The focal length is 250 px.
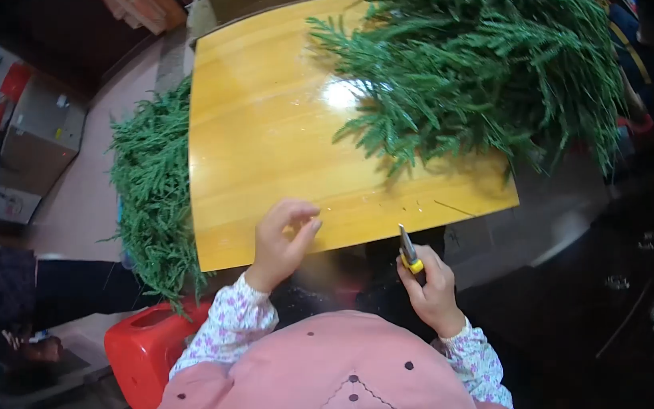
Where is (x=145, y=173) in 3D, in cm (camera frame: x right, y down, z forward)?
(-47.3, -9.0, 51.2)

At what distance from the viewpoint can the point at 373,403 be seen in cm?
17.6

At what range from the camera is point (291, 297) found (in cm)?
43.4

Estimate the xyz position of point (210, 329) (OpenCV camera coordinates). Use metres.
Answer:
(-0.171, 0.179, 0.296)

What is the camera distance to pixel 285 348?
25.2 centimetres

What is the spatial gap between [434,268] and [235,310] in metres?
0.268

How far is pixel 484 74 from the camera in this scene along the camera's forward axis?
0.261 meters

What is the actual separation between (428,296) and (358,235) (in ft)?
0.459

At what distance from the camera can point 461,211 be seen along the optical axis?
0.363 meters

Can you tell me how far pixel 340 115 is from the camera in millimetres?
408

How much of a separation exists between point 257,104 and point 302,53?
0.476 feet

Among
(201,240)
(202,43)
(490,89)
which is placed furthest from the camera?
(202,43)

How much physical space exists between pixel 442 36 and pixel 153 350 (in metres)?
0.936

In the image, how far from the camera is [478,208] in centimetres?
36.1

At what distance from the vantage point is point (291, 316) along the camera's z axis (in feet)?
1.348

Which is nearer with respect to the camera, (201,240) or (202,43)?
(201,240)

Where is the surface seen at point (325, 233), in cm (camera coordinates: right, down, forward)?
(-0.2, 4.4, 37.6)

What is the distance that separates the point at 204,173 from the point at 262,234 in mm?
208

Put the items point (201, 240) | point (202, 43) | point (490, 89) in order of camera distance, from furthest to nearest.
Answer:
1. point (202, 43)
2. point (201, 240)
3. point (490, 89)

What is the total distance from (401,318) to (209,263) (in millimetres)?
362

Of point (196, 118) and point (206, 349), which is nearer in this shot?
point (206, 349)

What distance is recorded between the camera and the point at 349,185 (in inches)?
15.28

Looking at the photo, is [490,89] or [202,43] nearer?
[490,89]
